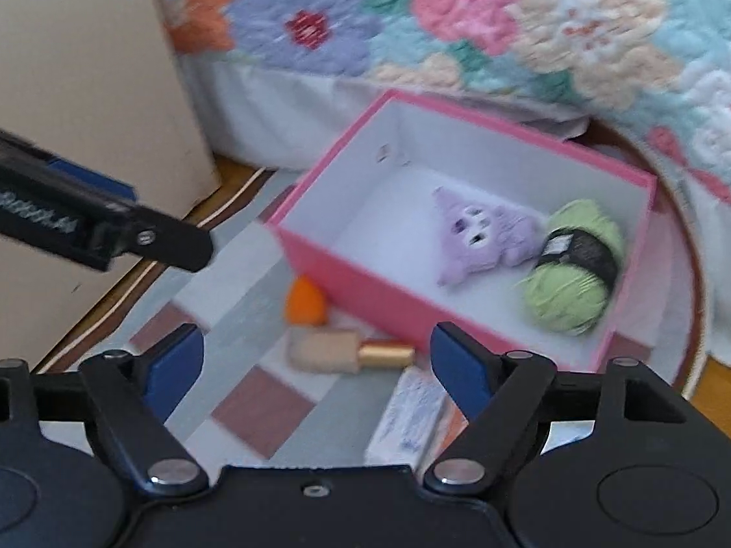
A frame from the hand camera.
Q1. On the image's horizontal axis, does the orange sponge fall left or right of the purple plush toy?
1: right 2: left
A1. 2: left

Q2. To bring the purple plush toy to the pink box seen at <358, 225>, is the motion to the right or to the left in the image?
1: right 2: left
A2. 2: left

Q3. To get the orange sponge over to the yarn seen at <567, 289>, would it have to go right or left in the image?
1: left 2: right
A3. 2: right

